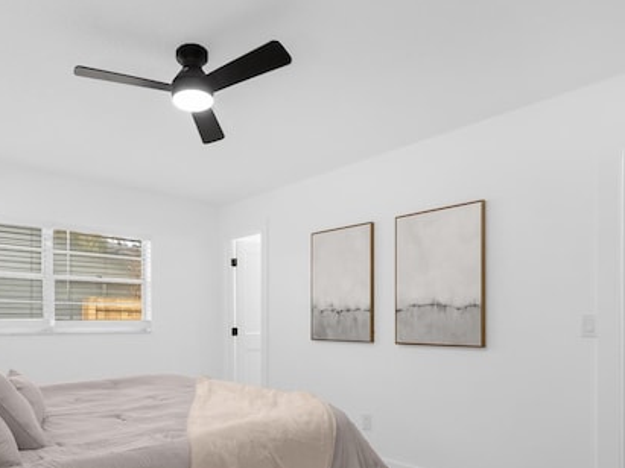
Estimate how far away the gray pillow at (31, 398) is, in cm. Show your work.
Edges: (10, 369), (45, 421)
Real size ≈ 29.4 cm
Apparent size = √((45 − 10)² + (421 − 369)²) = 63 px
Focal length ≈ 480 px
Distance from the camera = focal length × real size ÷ apparent size = 480 × 29.4 ÷ 63 = 224.0 cm
